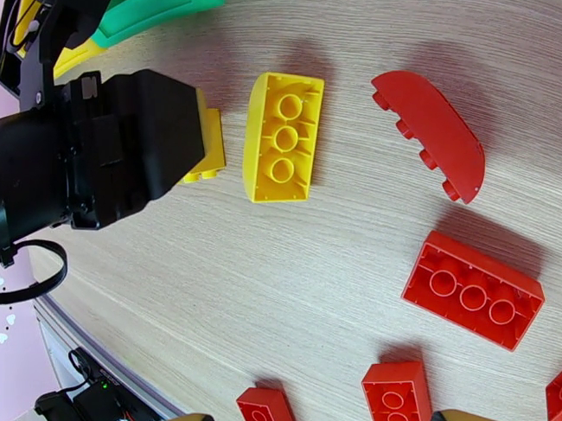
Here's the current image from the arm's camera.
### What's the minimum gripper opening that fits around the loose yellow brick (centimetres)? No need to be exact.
4 cm

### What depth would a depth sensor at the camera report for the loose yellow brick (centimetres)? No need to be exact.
17 cm

